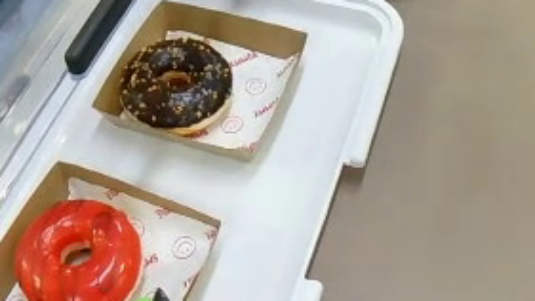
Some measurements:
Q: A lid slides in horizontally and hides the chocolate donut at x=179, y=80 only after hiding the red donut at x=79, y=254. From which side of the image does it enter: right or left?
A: Left.
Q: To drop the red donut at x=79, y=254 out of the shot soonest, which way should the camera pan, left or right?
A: Right.
